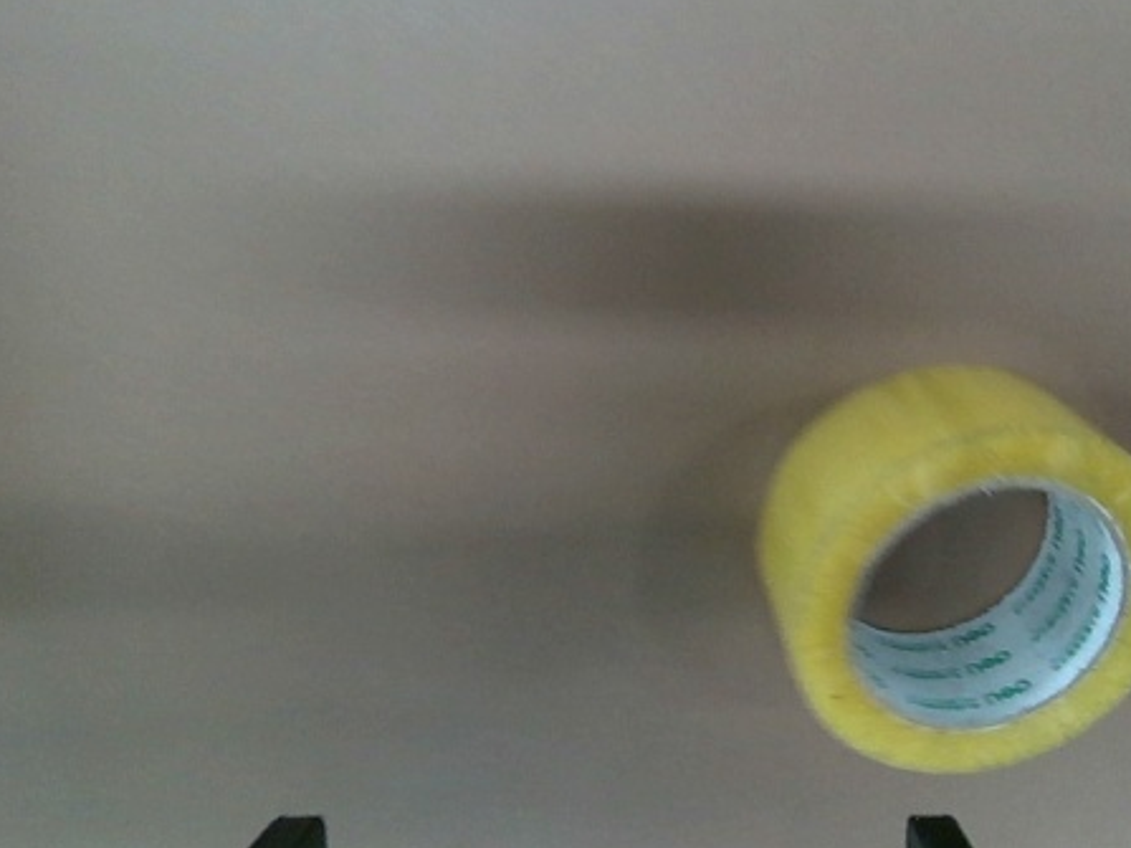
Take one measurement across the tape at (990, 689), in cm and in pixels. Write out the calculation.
Physical size ≈ 11.8 cm
Edge pixels: (911, 374), (1038, 753)
Size in pixels = √((1038 − 911)² + (753 − 374)²) = 400 px
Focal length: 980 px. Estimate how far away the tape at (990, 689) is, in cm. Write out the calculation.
Distance = focal length × physical size ÷ size in pixels = 980 × 11.8 ÷ 400 = 28.9 cm
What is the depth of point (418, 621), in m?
0.30
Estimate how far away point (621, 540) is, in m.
0.29
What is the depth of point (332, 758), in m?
0.31
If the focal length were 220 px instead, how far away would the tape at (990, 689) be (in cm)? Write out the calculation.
Distance = focal length × physical size ÷ size in pixels = 220 × 11.8 ÷ 400 = 6.5 cm
